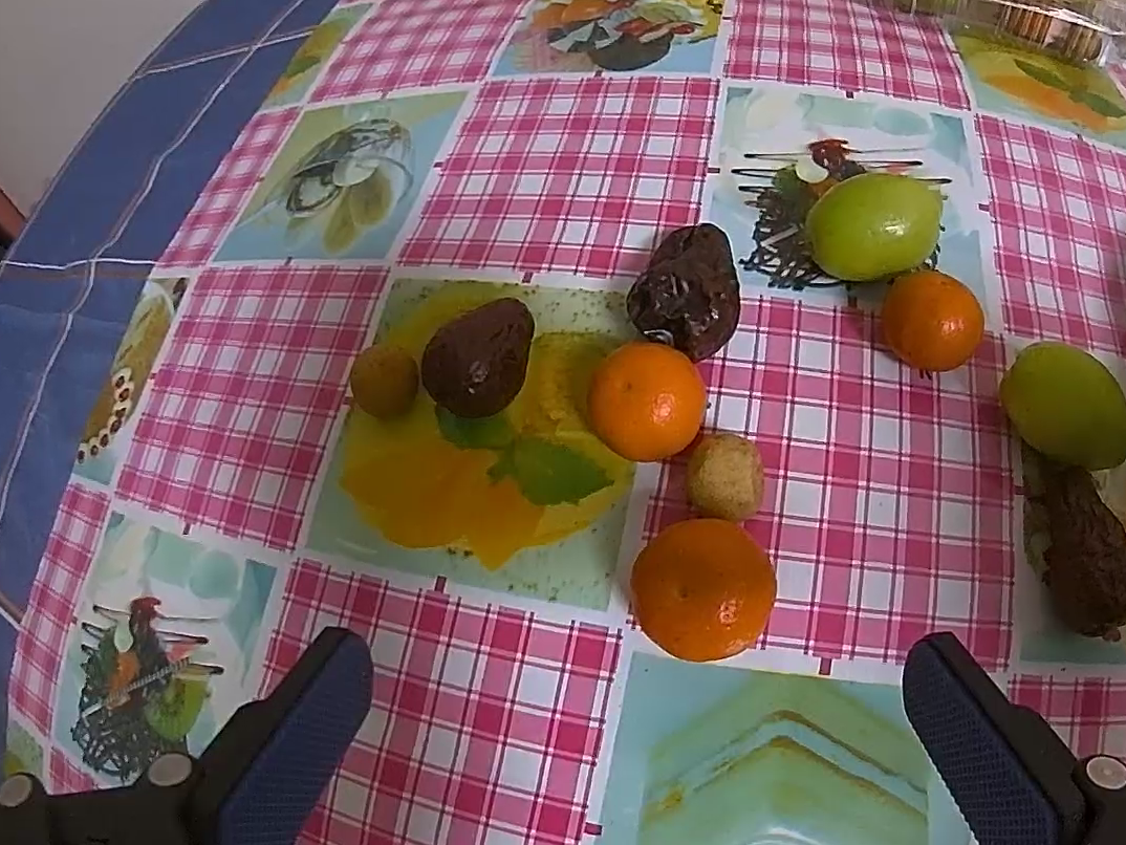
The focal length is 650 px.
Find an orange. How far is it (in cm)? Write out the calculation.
Pixel: (706, 588)
Opposite edges: (631, 589), (776, 589)
Size in pixels = 776 − 631 = 145 px
True size ≈ 3.9 cm
Depth = focal length × true size ÷ size in pixels = 650 × 3.9 ÷ 145 = 17.5 cm
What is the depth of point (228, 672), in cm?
19.5
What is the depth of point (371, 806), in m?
0.172
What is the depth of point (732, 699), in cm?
18.0
